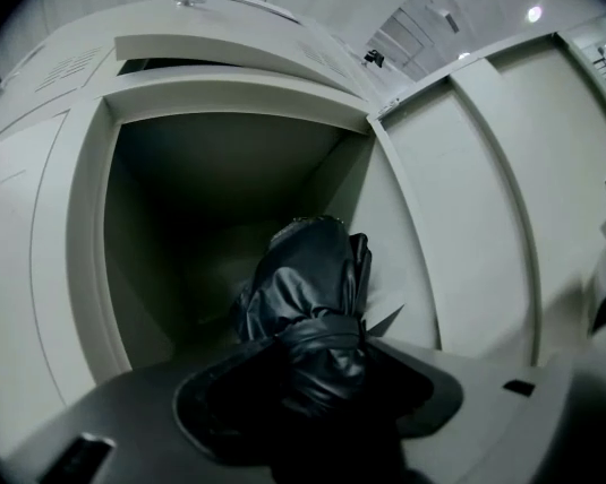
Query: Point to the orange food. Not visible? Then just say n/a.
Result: n/a
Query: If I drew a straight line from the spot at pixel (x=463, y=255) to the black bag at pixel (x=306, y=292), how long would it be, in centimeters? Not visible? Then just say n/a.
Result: roughly 15.4 cm
